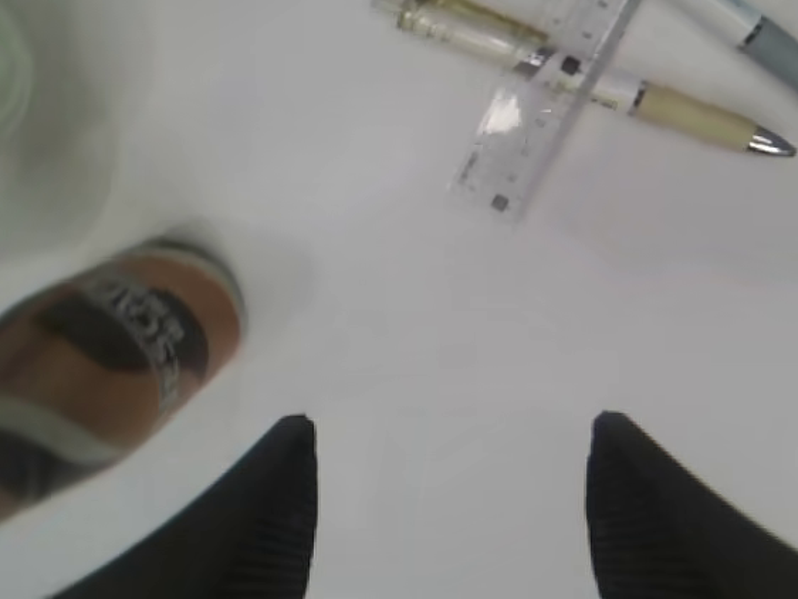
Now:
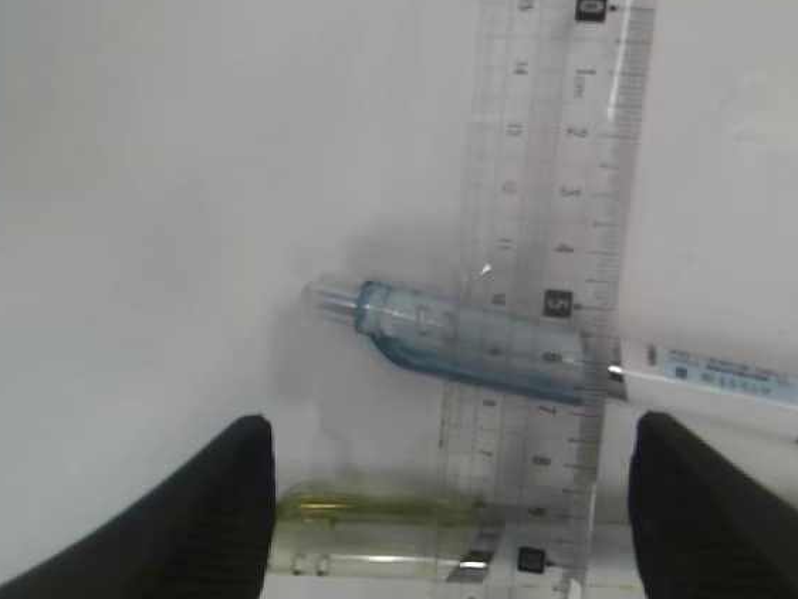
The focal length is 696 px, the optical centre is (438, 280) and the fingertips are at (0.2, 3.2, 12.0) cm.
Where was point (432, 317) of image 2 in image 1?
out of view
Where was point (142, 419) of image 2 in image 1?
out of view
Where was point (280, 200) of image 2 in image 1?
out of view
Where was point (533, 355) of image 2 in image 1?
out of view
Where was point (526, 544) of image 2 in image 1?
[571, 54]
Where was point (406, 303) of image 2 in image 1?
out of view
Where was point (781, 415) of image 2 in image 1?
[735, 27]
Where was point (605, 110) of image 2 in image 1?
out of view
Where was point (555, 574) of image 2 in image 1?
[580, 77]
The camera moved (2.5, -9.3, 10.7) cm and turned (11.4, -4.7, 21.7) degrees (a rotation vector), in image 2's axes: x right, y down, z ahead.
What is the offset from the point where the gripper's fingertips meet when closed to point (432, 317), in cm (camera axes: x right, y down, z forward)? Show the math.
In image 1: out of view, so can't triangulate
Estimated depth ≈ 12.9 cm
Right of the camera = (x - centre x) · depth / focal length = (432 - 438) · 12.9 / 696 = -0.1 cm
Down from the camera = (y - centre y) · depth / focal length = (317 - 280) · 12.9 / 696 = 0.7 cm
Offset = (right, down, depth) - fingertips = (-0.1, 0.7, 12.9) - (0.2, 3.2, 12.0) = (-0.3, -2.5, 0.9) cm
If I closed now, would that point be between the fingertips? no
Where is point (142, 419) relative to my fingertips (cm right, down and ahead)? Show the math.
In image 1: out of view, so can't triangulate
Estimated depth ≈ 14.9 cm
Right of the camera = (x - centre x) · depth / focal length = (142 - 438) · 14.9 / 696 = -6.3 cm
Down from the camera = (y - centre y) · depth / focal length = (419 - 280) · 14.9 / 696 = 3.0 cm
Offset = (right, down, depth) - fingertips = (-6.3, 3.0, 14.9) - (0.2, 3.2, 12.0) = (-6.5, -0.2, 2.9) cm
If I closed now, would that point be between the fingertips? no
